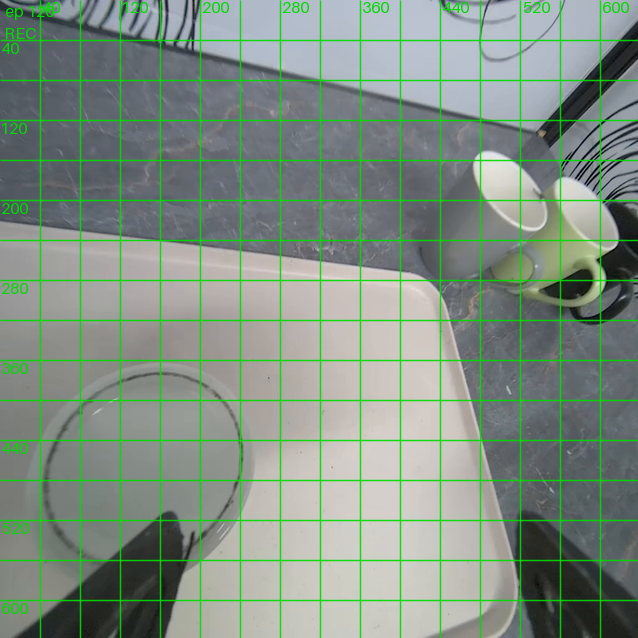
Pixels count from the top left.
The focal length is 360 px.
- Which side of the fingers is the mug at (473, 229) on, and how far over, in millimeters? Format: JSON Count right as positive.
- {"right_mm": 111}
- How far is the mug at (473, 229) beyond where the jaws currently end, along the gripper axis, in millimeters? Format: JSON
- {"value_mm": 249}
